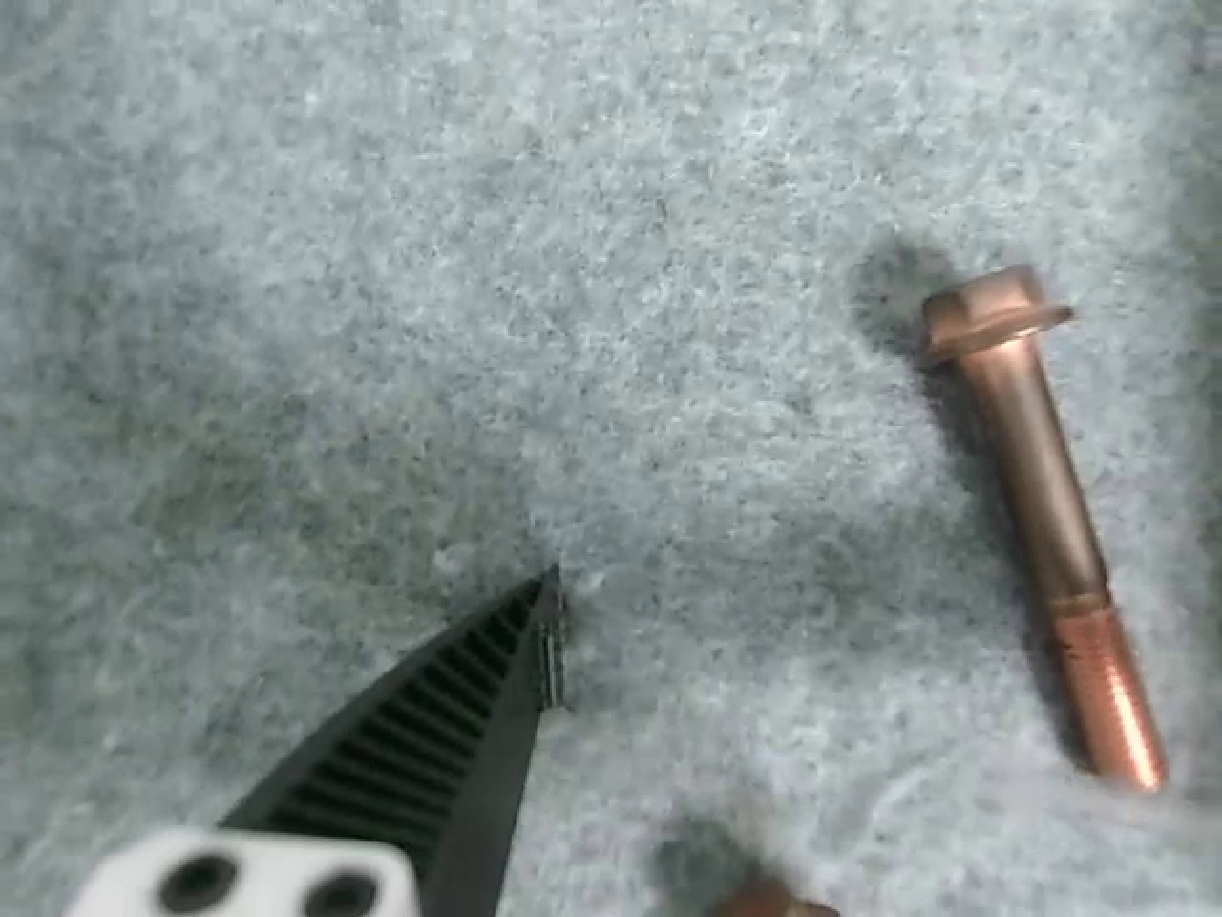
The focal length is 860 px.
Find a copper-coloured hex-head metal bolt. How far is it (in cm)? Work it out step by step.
Pixel: (986, 319)
Opposite edges: (987, 276), (1078, 720)
Size in the image = sqrt((1078 - 987)^2 + (720 - 276)^2) = 453 px
Real size: about 5.7 cm
Depth = focal length * real size / size in the image = 860 * 5.7 / 453 = 10.8 cm
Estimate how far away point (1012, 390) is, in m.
0.104
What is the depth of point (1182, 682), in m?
0.113
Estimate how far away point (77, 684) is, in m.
0.104
